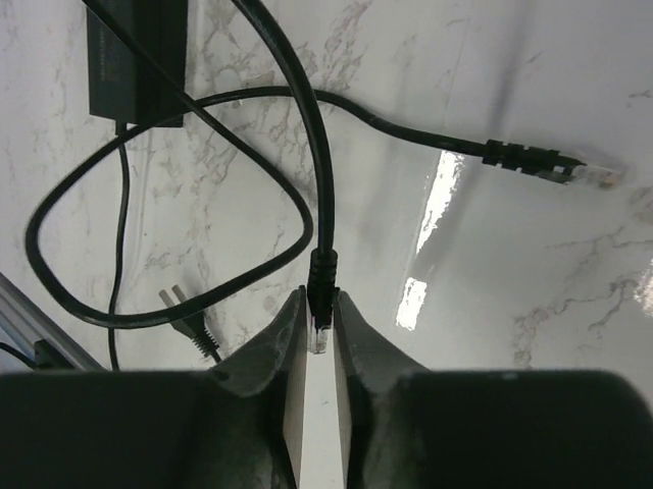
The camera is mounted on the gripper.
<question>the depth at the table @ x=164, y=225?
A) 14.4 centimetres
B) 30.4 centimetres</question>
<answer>B</answer>
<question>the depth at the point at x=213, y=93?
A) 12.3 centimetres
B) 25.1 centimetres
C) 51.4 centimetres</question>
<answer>B</answer>
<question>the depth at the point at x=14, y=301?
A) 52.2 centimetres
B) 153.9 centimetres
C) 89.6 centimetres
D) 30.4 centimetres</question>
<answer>A</answer>
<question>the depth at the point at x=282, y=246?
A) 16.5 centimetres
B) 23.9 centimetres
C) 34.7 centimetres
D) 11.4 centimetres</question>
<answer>B</answer>
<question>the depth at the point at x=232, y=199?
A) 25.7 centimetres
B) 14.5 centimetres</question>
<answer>A</answer>
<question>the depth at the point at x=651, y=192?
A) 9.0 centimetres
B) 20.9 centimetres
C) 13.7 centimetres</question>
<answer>C</answer>
